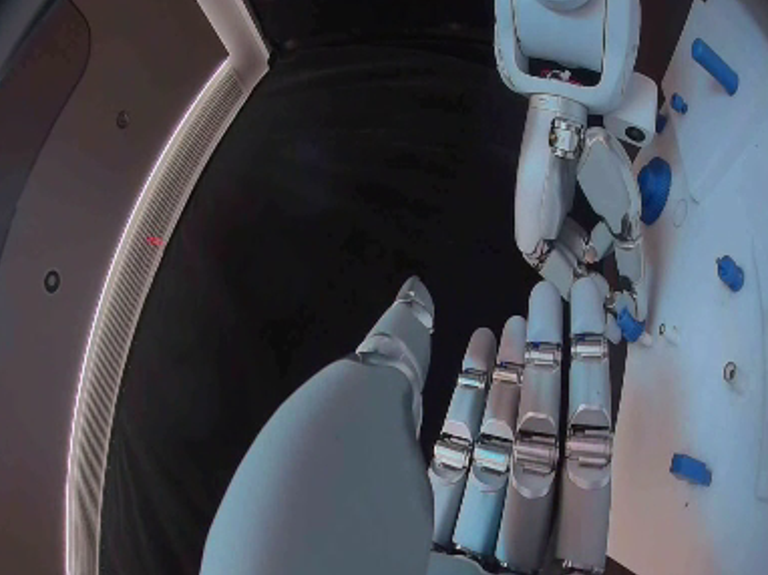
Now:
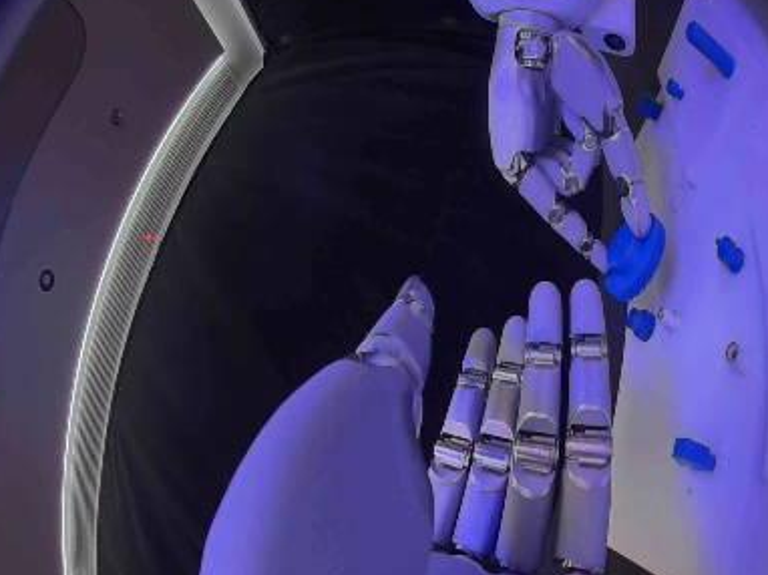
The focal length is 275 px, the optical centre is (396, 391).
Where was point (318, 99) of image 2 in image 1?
[323, 104]
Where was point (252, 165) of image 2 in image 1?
[257, 169]
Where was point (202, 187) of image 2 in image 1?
[206, 190]
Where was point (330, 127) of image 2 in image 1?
[335, 132]
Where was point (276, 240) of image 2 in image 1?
[280, 244]
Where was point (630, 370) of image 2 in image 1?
[630, 385]
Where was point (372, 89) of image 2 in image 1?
[377, 95]
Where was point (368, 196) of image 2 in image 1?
[372, 202]
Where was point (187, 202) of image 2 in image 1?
[192, 204]
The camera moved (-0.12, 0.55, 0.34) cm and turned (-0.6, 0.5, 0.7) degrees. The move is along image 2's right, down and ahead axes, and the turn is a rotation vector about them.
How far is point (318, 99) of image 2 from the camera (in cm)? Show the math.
Same point in image 1: (323, 104)
Lens distortion: too large to triangulate
Estimated depth ≈ 73.6 cm
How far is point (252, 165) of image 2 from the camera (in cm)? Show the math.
Same point in image 1: (257, 169)
Lens distortion: too large to triangulate
Estimated depth ≈ 76.6 cm
